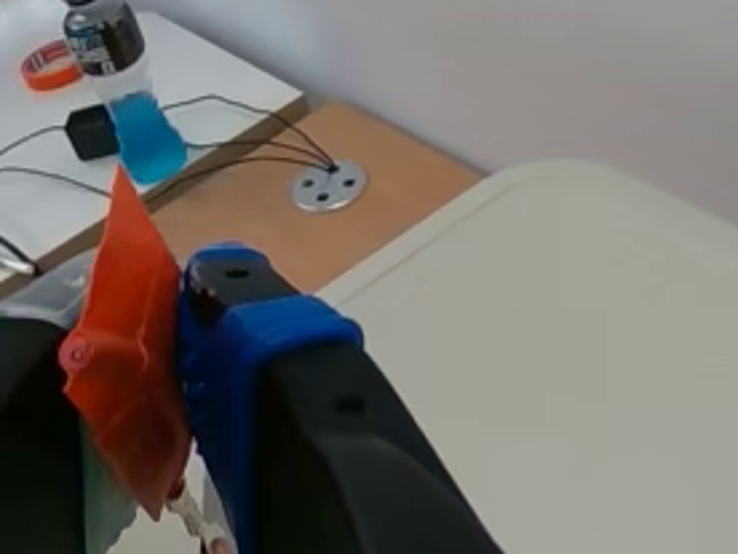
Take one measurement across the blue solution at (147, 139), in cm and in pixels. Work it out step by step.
True size ≈ 9.2 cm
Endpoints: (126, 97), (165, 176)
Apparent size = √((165 − 126)² + (176 − 97)²) = 88 px
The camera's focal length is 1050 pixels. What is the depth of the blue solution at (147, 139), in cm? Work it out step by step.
Distance from the camera = focal length × true size ÷ apparent size = 1050 × 9.2 ÷ 88 = 109.8 cm
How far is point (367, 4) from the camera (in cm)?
98.0
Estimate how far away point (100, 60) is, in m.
0.993
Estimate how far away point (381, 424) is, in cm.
9.0
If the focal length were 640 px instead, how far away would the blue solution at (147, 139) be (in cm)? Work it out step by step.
Distance from the camera = focal length × true size ÷ apparent size = 640 × 9.2 ÷ 88 = 66.9 cm
